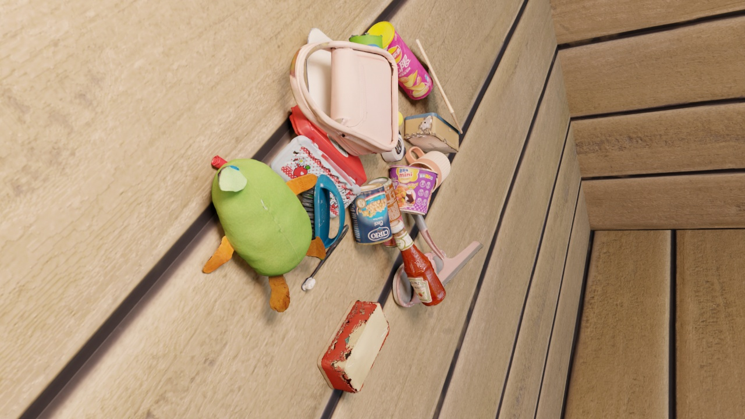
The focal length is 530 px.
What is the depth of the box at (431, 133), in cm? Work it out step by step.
Edge pixels: (402, 133), (460, 133)
True size parallel to the image plane ≈ 14.3 cm
Size in pixels = 460 − 402 = 58 px
Distance = focal length × true size ÷ size in pixels = 530 × 14.3 ÷ 58 = 130.7 cm
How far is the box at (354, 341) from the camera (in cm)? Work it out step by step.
Edge pixels: (376, 302), (333, 389)
True size parallel to the image plane ≈ 18.4 cm
Size in pixels = √((376 − 333)² + (389 − 302)²) = 97 px
Distance = focal length × true size ÷ size in pixels = 530 × 18.4 ÷ 97 = 100.5 cm
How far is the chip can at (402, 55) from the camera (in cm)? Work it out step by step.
Edge pixels: (374, 24), (426, 96)
True size parallel to the image plane ≈ 20.1 cm
Size in pixels = √((426 − 374)² + (96 − 24)²) = 89 px
Distance = focal length × true size ÷ size in pixels = 530 × 20.1 ÷ 89 = 119.7 cm
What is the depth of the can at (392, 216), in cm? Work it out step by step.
Edge pixels: (376, 178), (395, 246)
True size parallel to the image plane ≈ 15.0 cm
Size in pixels = √((395 − 376)² + (246 − 178)²) = 71 px
Distance = focal length × true size ÷ size in pixels = 530 × 15.0 ÷ 71 = 112.0 cm
